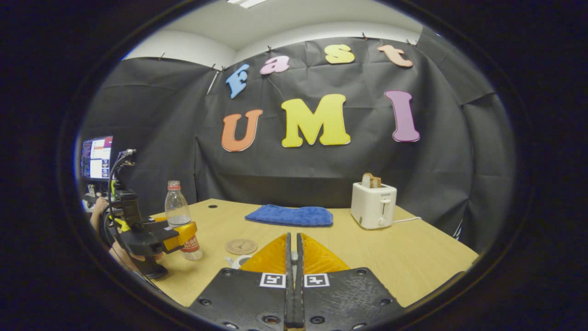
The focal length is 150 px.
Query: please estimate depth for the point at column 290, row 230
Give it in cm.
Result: Roughly 52.8 cm
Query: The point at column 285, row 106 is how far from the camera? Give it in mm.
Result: Roughly 806 mm
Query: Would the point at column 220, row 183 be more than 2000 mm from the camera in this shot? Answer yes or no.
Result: No
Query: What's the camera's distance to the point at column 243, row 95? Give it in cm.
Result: Roughly 92.9 cm
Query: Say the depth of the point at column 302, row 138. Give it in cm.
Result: Roughly 78.9 cm
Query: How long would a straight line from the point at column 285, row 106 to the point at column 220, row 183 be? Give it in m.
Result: Roughly 0.766 m
